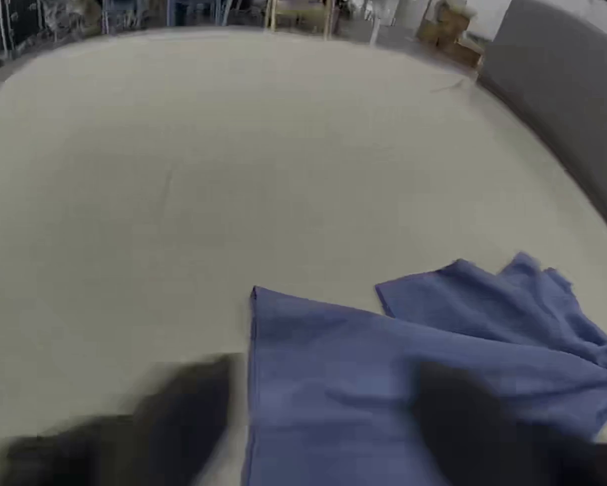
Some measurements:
- depth from camera for the point at (191, 23)
Roughly is fine. Tell me briefly.
- Estimated at 2435 millimetres.
- Need the closer of the point at (296, 424) and the point at (458, 302) to the camera. Answer in a sentence.
- Pretty sure it's the point at (296, 424).
- Estimate the camera's range to the point at (475, 198). Roughly is fine. Tell me briefly.
- Somewhere near 422 millimetres.
